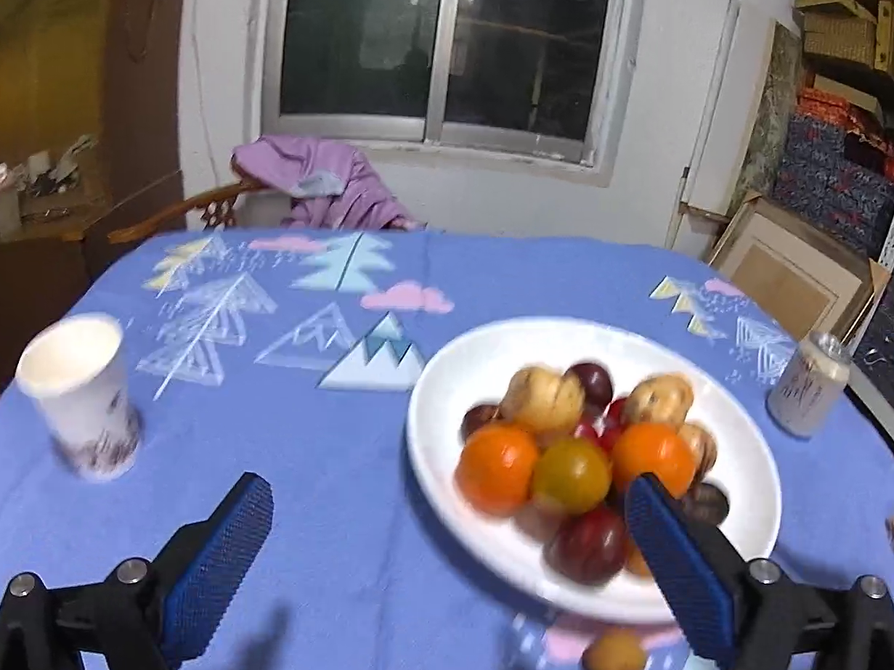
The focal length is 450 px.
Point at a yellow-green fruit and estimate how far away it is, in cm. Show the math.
Position in the image: (571, 475)
Endpoints: (561, 511), (585, 438)
Size in pixels = √((585 - 561)² + (511 - 438)²) = 77 px
Actual size ≈ 3.6 cm
Distance = focal length × actual size / size in pixels = 450 × 3.6 / 77 = 21.0 cm
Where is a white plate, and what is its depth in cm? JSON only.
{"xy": [455, 372], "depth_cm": 31.2}
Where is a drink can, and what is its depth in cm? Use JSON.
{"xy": [809, 386], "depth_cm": 30.4}
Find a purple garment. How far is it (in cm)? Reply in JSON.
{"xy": [324, 183], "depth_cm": 97.2}
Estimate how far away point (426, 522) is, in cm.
23.8
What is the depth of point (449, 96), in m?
1.256
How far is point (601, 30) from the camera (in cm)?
113.4
